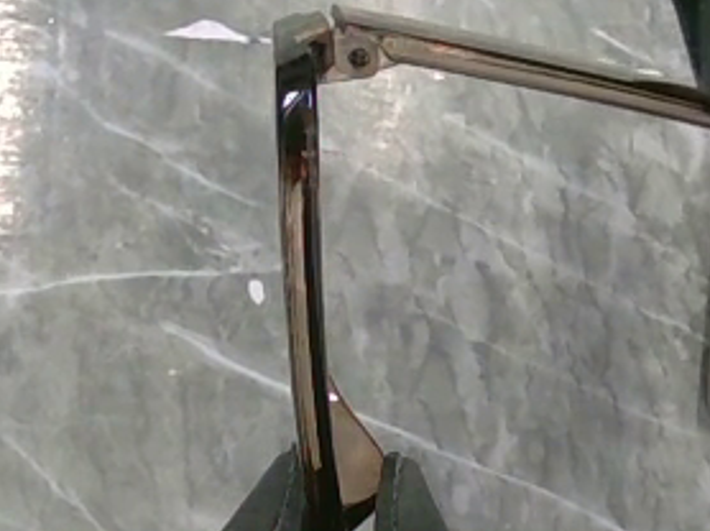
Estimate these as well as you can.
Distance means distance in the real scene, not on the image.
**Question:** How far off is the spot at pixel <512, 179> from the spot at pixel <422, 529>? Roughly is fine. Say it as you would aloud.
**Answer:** Twenty-five centimetres.

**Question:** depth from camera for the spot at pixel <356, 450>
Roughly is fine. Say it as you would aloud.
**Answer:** Fourteen centimetres.

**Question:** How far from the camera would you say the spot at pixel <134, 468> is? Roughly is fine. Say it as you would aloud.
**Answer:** Thirty-two centimetres.

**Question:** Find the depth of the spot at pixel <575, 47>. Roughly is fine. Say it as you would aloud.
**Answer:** Thirty-six centimetres.

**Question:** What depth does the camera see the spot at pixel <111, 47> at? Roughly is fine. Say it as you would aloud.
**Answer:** Thirty-four centimetres.

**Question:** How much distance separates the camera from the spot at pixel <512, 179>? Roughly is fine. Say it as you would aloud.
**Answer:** Thirty-five centimetres.

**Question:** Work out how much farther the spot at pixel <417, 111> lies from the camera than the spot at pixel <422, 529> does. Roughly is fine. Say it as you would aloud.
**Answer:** Twenty-four centimetres.

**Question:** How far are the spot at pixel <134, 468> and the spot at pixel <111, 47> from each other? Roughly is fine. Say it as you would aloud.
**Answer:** Fourteen centimetres.

